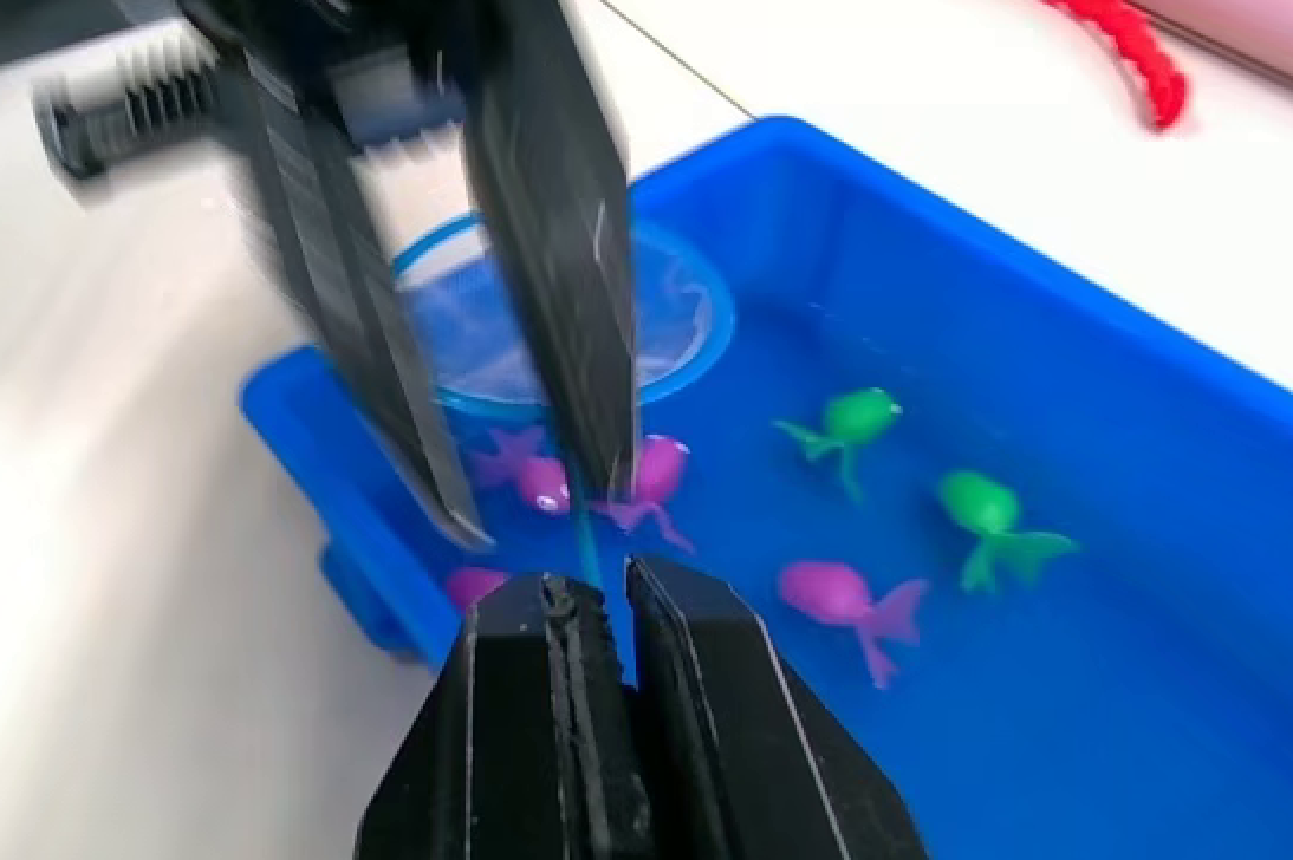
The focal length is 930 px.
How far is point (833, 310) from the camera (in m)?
0.28
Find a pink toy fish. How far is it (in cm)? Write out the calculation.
Location: (828, 591)
Opposite edges: (825, 563), (914, 644)
Size in the image = sqrt((914 - 825)^2 + (644 - 563)^2) = 120 px
Real size ≈ 3.0 cm
Distance from the camera = focal length * real size / size in the image = 930 * 3.0 / 120 = 23.2 cm
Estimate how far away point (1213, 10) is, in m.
0.43
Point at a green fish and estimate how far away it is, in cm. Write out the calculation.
Location: (854, 419)
Opposite edges: (817, 459), (877, 389)
Size in the image = sqrt((877 - 817)^2 + (459 - 389)^2) = 92 px
Real size ≈ 2.7 cm
Distance from the camera = focal length * real size / size in the image = 930 * 2.7 / 92 = 27.3 cm
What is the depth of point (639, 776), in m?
0.07
